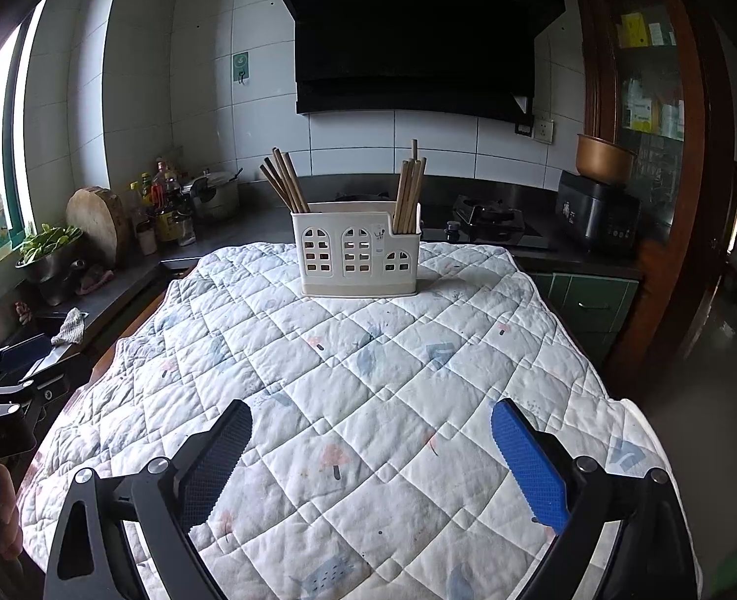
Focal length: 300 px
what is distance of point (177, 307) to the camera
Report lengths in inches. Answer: 19.1 in.
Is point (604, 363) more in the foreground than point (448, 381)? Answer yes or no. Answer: No.
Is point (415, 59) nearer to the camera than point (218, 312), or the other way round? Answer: Point (218, 312).
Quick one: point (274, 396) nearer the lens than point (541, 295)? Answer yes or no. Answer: Yes.
